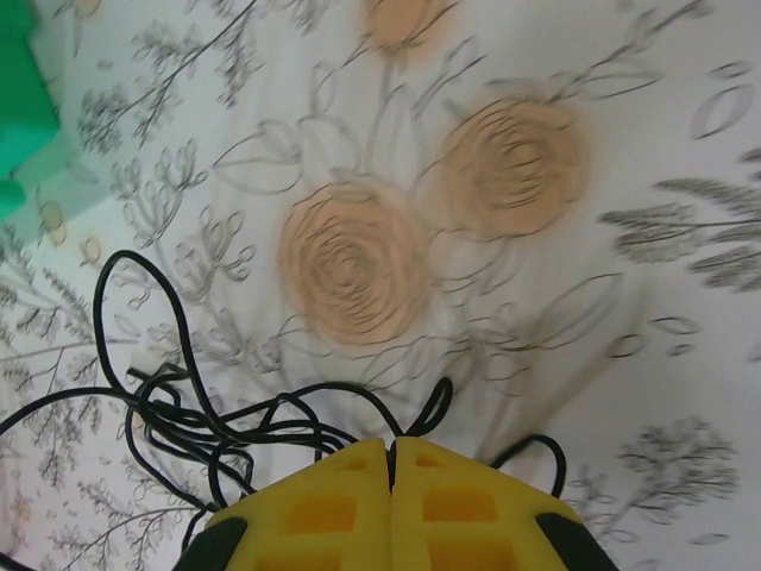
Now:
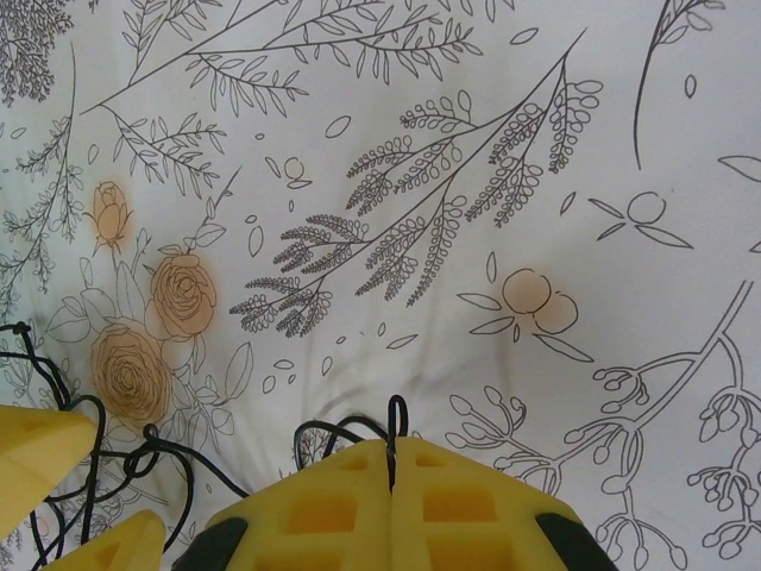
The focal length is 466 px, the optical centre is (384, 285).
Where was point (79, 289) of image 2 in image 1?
[298, 113]
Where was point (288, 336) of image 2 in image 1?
[709, 284]
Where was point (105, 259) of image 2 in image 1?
[368, 75]
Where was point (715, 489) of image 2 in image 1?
out of view
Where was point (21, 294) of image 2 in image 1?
[186, 98]
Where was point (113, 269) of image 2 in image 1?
[380, 94]
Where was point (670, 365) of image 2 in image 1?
out of view
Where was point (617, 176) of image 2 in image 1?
out of view
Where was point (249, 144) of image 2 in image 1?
out of view
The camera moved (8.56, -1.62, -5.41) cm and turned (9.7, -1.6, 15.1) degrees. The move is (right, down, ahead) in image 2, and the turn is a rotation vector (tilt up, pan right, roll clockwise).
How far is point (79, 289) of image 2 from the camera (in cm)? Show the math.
Match in image 1: (298, 113)
Lens distortion: small
Without the rotation = (298, 113) rotated by (-9.7, 1.6, -15.1) degrees = (285, 223)
Shift in x = 285 − 79 = 206 px
Pixels from centre = 285 − 384 = -99 px
Depth = (focal length × move right − pixels from centre × move ahead) ÷ shift = (466 × 8.56 − (-99) × (-5.41)) ÷ 206 = (3988.96 − 535.59) ÷ 206 = 3453.37 ÷ 206 = 16.8 cm
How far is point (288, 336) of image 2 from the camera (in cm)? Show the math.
Match in image 1: (709, 284)
Lens distortion: small
Without the rotation = (709, 284) rotated by (-9.7, 1.6, -15.1) degrees = (727, 275)
Shift in x = 727 − 288 = 439 px
Pixels from centre = 727 − 384 = 343 px
Depth = (focal length × move right − pixels from centre × move ahead) ÷ shift = (466 × 8.56 − 343 × (-5.41)) ÷ 439 = (3988.96 − (-1855.63)) ÷ 439 = 5844.59 ÷ 439 = 13.3 cm
